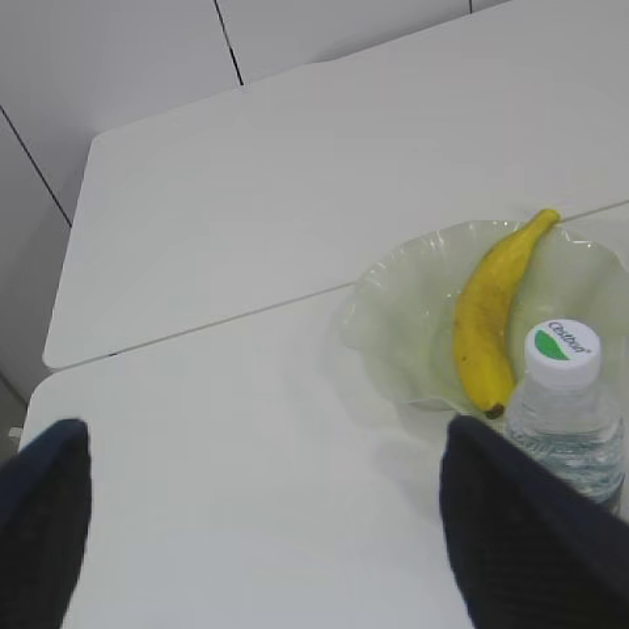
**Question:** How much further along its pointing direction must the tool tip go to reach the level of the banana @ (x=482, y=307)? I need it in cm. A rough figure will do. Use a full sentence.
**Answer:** The gripper's remaining advance to be level with the banana @ (x=482, y=307) is 38 centimetres.

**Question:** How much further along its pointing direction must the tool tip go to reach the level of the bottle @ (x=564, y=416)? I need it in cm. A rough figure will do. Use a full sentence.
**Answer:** The gripper's remaining advance to be level with the bottle @ (x=564, y=416) is 17 centimetres.

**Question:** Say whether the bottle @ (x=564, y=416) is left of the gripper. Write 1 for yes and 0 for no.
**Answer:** 0

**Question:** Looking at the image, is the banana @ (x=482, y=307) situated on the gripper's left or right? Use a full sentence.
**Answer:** To center on the banana @ (x=482, y=307), the arm must translate right.

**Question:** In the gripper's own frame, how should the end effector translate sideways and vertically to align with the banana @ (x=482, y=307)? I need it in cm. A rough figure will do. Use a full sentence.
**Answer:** The sideways and vertical offset from the gripper's axis to the banana @ (x=482, y=307) is 18 centimetres right and 12 centimetres down.

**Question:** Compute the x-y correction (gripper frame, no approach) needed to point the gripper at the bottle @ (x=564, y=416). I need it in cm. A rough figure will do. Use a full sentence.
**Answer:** To line the gripper up with the bottle @ (x=564, y=416) in its own frame, it should move 15 centimetres right and 10 centimetres down.

